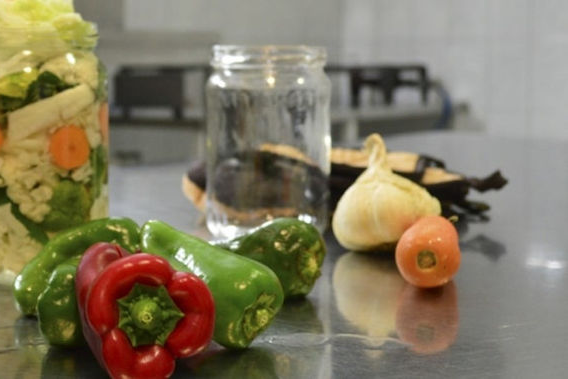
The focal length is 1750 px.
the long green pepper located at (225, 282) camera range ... 79 centimeters
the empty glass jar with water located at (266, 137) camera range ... 113 centimeters
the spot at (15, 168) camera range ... 90 centimeters
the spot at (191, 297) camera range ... 75 centimeters
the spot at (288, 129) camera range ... 113 centimeters
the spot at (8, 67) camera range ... 90 centimeters
